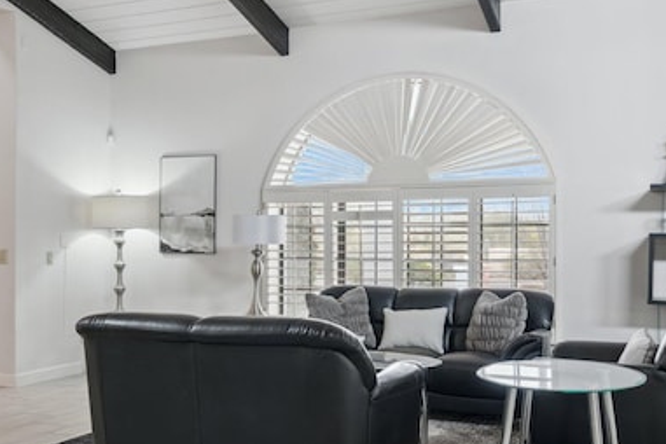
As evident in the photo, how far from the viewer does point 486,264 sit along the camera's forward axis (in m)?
6.43

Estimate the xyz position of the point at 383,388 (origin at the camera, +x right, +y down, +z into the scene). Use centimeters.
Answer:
(19, 64, 311)

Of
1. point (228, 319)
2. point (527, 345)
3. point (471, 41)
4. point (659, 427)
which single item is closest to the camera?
point (228, 319)

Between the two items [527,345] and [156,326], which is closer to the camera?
[156,326]

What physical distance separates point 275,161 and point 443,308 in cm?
209

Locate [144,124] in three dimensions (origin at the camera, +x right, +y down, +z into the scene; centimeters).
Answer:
(-177, -91, 759)

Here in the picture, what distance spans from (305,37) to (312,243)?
1.77 metres

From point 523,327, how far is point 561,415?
1.72 meters

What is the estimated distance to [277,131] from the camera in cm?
710

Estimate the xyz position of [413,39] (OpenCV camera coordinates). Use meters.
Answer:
(0.64, -1.47, 6.68)

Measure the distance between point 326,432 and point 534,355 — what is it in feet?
8.79

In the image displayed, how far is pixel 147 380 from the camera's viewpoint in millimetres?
3248

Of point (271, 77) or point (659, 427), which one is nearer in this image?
point (659, 427)

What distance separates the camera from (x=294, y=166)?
23.3 ft

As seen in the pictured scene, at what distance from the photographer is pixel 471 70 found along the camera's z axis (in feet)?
21.3

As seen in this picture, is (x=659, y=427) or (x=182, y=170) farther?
(x=182, y=170)

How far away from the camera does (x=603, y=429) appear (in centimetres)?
362

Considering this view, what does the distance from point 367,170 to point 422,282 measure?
3.44 feet

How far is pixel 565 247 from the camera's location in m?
6.14

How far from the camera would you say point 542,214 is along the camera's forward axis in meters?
6.30

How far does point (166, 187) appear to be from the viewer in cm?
746

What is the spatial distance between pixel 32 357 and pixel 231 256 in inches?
75.4

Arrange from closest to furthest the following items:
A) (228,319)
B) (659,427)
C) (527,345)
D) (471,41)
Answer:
(228,319) → (659,427) → (527,345) → (471,41)
